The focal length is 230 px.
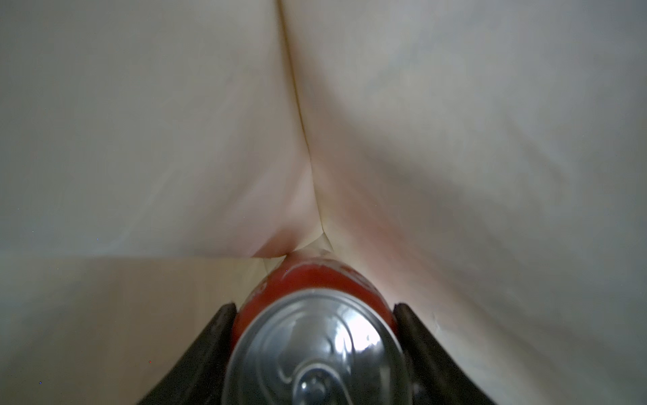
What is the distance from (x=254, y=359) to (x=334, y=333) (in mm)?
28

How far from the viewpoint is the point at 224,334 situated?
0.265ft

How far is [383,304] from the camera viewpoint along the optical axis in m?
0.086

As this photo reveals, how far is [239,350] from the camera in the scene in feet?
0.240

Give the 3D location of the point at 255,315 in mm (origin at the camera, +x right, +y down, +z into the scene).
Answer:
(-22, 41, 79)

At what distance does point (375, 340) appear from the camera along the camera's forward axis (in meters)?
0.079

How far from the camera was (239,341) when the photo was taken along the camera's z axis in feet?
0.246

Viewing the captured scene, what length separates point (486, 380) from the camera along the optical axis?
0.204 m

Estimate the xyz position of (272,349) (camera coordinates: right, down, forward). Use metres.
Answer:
(-0.016, 0.052, 0.078)

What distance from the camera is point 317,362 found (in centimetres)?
7.8

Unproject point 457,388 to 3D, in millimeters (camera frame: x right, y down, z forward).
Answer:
(40, 53, 65)

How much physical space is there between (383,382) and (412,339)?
0.054 feet

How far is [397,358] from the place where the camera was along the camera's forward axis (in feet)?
0.250

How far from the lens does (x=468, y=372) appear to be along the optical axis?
8.22 inches
